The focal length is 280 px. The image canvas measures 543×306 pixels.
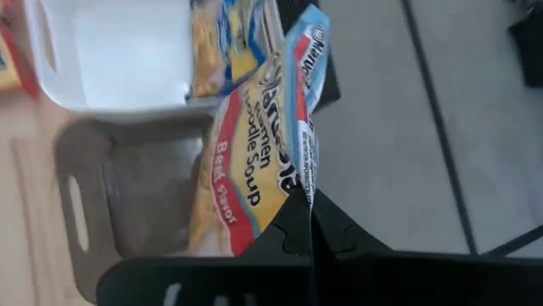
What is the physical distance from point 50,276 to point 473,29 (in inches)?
90.77

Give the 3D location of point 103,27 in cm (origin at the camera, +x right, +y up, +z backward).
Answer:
(-17.6, 13.2, -28.0)

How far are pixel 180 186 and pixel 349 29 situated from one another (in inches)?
55.21

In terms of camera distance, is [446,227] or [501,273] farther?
[446,227]

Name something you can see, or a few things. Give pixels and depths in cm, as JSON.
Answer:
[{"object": "red packet", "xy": [254, 161], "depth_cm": 12.5}]

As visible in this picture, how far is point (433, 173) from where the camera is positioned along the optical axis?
1.475 meters

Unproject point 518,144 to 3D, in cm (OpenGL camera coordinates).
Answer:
(158.6, 6.6, -174.9)

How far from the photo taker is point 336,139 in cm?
129.3

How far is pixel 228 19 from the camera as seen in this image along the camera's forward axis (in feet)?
0.842

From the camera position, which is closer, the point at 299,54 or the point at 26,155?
the point at 299,54

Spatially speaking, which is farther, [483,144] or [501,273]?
[483,144]

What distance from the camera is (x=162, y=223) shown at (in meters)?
0.276

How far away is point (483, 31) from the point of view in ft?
5.795

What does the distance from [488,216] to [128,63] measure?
1959 mm

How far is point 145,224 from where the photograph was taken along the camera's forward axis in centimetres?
27.1

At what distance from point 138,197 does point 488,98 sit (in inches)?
82.98

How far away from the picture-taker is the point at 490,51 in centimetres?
176.9

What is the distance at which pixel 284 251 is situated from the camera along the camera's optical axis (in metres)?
0.060
